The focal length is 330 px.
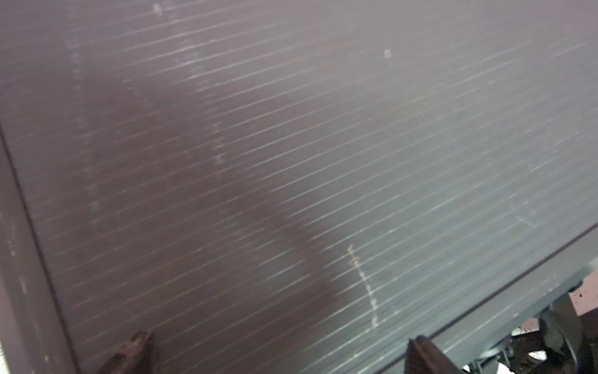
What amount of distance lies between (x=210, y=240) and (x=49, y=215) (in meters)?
0.05

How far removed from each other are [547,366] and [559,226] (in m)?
0.08

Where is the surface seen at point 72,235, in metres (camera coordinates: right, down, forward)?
(-0.071, 0.014, 0.100)

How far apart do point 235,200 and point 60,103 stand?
0.208 feet

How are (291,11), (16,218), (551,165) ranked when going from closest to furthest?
(16,218), (291,11), (551,165)

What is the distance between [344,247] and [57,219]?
0.318 ft

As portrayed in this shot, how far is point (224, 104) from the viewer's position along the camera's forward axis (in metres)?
0.12

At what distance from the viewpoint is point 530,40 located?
0.16m

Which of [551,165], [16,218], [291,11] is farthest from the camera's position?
[551,165]

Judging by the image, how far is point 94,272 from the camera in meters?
0.10

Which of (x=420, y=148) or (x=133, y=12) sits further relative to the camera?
(x=420, y=148)

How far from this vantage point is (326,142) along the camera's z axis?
0.419ft

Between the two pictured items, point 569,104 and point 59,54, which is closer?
point 59,54

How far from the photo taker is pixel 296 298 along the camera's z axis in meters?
0.12

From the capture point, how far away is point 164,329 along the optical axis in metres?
0.11

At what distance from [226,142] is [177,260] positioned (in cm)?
4.1

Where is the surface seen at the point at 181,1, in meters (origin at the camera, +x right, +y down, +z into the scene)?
(-0.043, -0.063, 0.114)

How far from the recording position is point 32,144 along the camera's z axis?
0.10 metres

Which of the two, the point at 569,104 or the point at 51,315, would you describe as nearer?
the point at 51,315

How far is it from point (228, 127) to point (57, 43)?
0.06 metres

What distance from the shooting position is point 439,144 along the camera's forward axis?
0.14 metres

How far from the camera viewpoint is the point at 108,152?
0.10 m

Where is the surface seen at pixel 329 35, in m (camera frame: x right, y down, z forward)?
(0.012, -0.058, 0.131)
